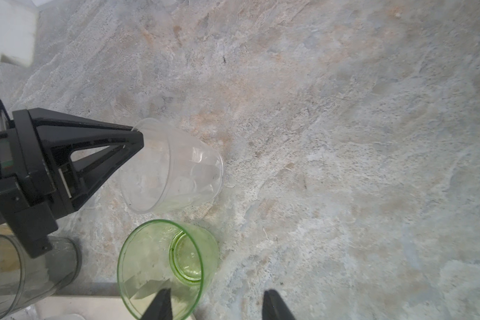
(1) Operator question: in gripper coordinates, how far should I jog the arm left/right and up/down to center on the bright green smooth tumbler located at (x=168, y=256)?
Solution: left 5.1 cm, down 11.1 cm
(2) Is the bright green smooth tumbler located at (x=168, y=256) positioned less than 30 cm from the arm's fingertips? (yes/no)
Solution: yes
